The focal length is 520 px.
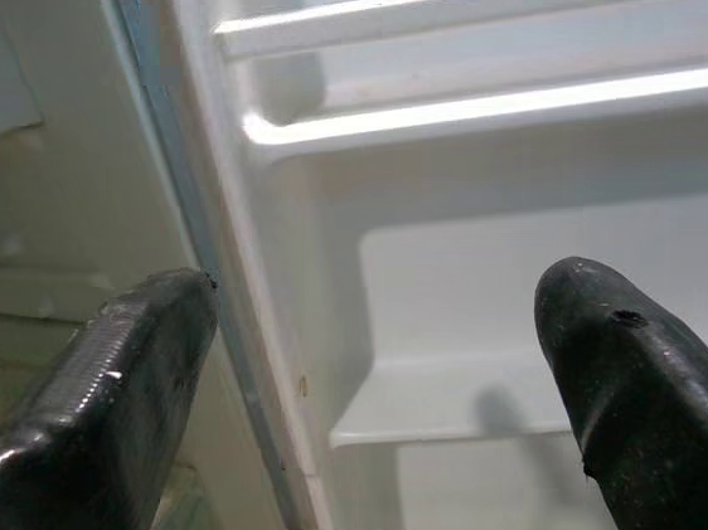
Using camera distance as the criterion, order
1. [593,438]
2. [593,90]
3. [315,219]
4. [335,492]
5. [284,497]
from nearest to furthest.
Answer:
[593,438]
[593,90]
[315,219]
[335,492]
[284,497]

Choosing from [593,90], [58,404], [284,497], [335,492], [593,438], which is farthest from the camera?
[284,497]

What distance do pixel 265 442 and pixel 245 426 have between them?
0.024m

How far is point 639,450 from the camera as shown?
6.9 centimetres

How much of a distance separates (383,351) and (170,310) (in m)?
0.270

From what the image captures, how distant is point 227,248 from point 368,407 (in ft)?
0.451

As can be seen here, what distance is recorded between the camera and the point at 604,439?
7.7cm

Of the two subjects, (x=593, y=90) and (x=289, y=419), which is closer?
(x=593, y=90)

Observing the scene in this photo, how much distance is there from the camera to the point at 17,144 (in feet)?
1.107

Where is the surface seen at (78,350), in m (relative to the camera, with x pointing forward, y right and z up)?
(0.065, -0.036, -0.011)

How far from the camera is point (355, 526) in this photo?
441 millimetres

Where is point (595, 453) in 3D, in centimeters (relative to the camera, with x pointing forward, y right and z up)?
(7.9, 3.8, -2.9)

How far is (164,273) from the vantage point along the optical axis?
0.089 metres

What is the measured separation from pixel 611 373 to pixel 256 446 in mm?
422

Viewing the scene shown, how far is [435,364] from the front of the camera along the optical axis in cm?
33.5

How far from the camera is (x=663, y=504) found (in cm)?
6.5

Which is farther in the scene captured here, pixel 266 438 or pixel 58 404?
pixel 266 438

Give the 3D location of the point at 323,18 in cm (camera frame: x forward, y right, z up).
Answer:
(19.1, -1.2, 9.3)

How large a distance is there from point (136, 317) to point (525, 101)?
180 millimetres

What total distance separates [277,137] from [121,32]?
0.124 metres

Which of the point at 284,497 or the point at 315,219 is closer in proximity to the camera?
the point at 315,219

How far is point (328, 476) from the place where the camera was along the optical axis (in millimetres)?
387

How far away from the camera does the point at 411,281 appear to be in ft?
1.014
